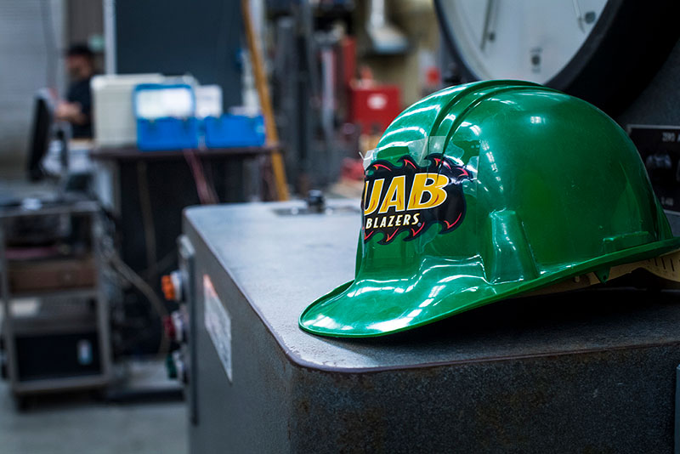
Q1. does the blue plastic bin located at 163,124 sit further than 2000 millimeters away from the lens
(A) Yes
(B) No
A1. (A) Yes

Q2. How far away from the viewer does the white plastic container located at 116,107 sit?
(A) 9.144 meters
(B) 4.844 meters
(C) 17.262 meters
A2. (B) 4.844 meters

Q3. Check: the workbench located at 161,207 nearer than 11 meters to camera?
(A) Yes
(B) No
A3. (A) Yes

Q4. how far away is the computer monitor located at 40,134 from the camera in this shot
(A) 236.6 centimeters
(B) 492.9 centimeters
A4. (B) 492.9 centimeters

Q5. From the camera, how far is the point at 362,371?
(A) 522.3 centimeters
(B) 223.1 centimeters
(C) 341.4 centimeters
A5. (B) 223.1 centimeters

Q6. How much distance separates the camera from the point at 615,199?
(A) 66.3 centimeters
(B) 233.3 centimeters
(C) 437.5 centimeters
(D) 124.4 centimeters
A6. (B) 233.3 centimeters

